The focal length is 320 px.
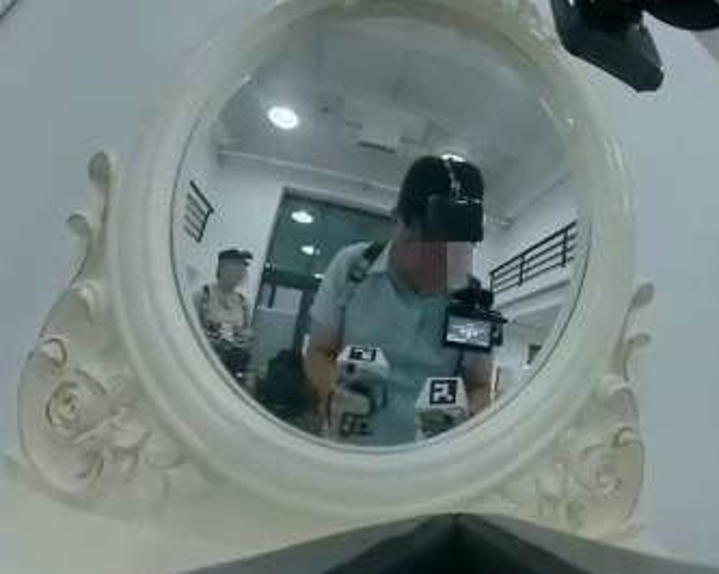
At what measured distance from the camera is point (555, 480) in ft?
0.78

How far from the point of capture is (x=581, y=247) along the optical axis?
1.079ft

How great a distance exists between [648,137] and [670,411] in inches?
16.80

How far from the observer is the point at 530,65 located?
0.39m

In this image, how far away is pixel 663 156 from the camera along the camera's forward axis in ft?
1.22

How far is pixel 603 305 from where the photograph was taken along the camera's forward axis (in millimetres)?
279

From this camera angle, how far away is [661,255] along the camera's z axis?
12.70 inches

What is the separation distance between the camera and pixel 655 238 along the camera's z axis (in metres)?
0.33

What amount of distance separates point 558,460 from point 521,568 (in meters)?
0.26

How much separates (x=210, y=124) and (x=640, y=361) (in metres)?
0.54

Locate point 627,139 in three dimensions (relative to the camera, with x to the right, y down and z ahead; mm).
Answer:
(364, -239, 364)

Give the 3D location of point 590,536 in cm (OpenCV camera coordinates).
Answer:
(23.0, 25.8, 21.6)

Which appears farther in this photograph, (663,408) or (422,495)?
(663,408)

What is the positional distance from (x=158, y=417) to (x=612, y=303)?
17.32 inches

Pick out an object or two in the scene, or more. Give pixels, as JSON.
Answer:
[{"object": "mirror", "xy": [385, 219]}]

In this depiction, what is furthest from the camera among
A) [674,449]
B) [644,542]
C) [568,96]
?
[568,96]

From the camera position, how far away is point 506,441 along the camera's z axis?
23.5 centimetres

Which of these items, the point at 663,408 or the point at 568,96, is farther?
the point at 568,96
